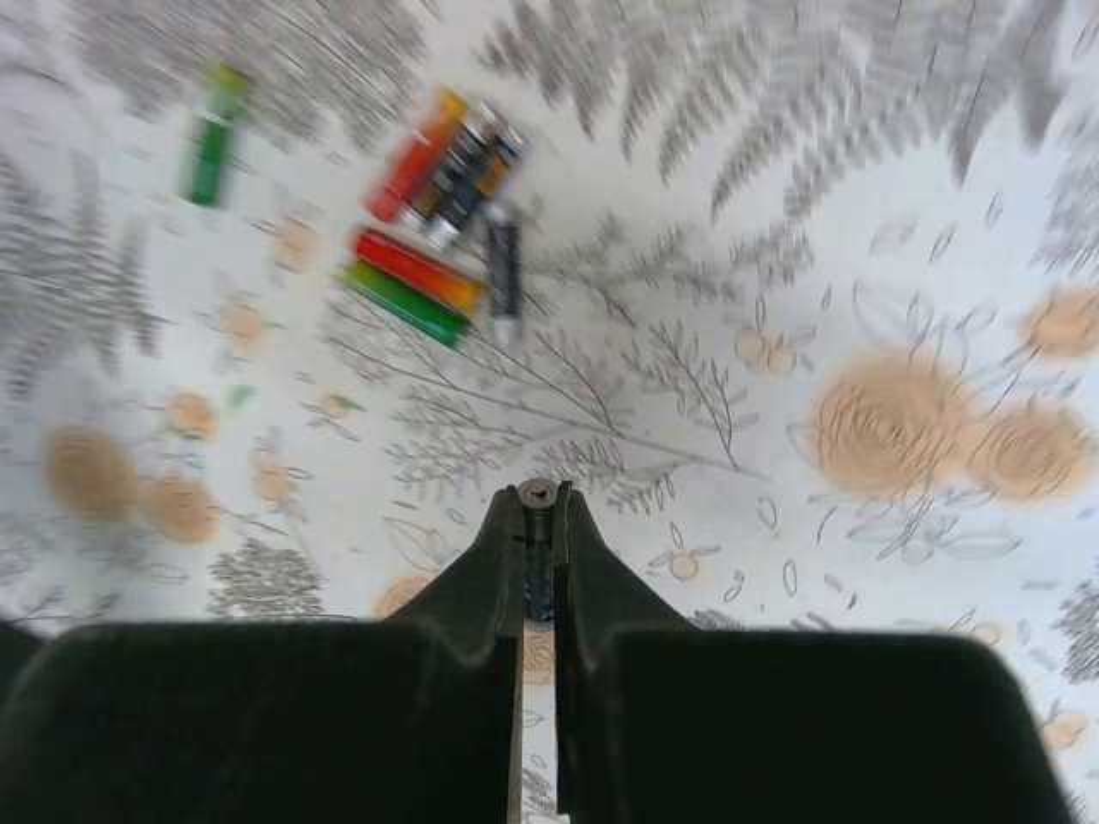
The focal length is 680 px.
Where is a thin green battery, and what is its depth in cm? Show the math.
Pixel: (395, 296)
Edge pixels: (345, 268), (460, 334)
Span in the image = √((460 − 345)² + (334 − 268)²) = 133 px
Actual span ≈ 4.2 cm
Distance = focal length × actual span ÷ span in the image = 680 × 4.2 ÷ 133 = 21.5 cm
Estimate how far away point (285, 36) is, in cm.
20.4
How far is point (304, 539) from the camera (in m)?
0.251
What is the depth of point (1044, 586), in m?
0.208
